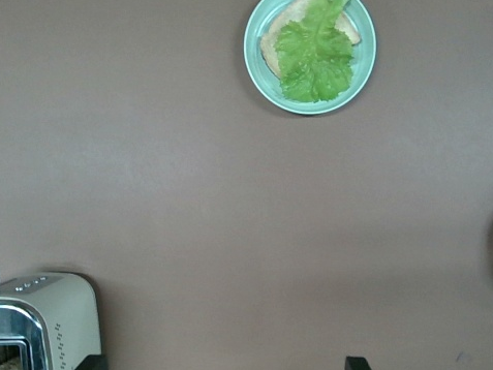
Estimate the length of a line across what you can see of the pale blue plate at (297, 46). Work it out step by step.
Actual size ~ 19.9 cm
Edges: (244, 46), (375, 46)
Size in the image = 375 - 244 = 131 px
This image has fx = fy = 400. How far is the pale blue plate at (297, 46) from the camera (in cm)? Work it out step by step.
Distance from the camera = focal length * actual size / size in the image = 400 * 19.9 / 131 = 60.8 cm
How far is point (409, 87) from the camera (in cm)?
62.9
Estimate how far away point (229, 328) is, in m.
0.663
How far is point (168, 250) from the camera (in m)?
0.651
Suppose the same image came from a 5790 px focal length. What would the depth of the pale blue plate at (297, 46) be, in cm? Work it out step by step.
Distance from the camera = focal length * actual size / size in the image = 5790 * 19.9 / 131 = 879.5 cm
